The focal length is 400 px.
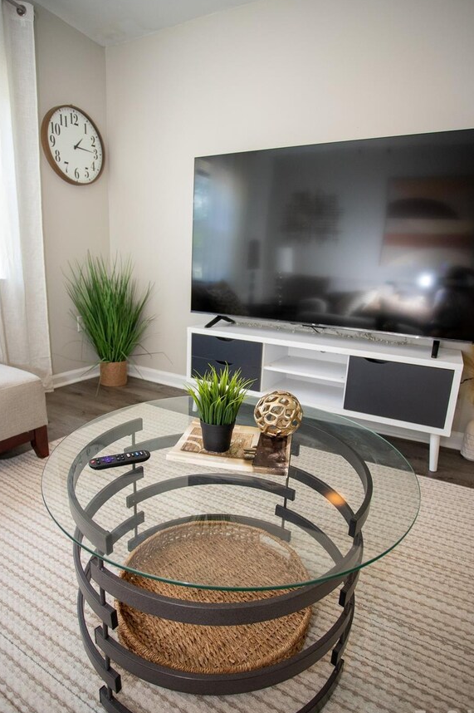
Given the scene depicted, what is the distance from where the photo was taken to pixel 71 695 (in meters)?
0.95

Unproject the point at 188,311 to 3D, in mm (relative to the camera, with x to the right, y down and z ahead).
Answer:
(-380, -350, 3115)

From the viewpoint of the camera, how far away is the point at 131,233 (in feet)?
10.8

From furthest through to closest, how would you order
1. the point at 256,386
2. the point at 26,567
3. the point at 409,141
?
the point at 256,386
the point at 409,141
the point at 26,567

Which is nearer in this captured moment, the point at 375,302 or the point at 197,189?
the point at 375,302

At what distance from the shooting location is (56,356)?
10.2 ft

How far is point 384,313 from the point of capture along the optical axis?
7.29ft

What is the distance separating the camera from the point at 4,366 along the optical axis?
80.9 inches

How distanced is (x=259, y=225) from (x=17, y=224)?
5.10 ft

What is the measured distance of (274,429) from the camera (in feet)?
3.97

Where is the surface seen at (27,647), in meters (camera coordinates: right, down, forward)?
(-0.56, 0.77, 1.06)

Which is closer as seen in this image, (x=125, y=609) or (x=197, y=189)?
(x=125, y=609)

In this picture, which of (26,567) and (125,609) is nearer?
(125,609)

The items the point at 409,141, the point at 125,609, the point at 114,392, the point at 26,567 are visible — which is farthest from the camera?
the point at 114,392

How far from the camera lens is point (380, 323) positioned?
2240 millimetres

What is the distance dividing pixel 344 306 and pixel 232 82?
5.49 feet

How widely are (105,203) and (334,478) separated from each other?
3.01 m

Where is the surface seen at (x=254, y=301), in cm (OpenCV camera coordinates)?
(11, -35, 259)

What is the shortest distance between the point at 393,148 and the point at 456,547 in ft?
6.17

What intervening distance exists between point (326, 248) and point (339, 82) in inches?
37.7

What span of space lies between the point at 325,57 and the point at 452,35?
66cm

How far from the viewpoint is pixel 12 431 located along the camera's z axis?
1856 mm

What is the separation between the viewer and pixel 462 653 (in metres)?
1.10
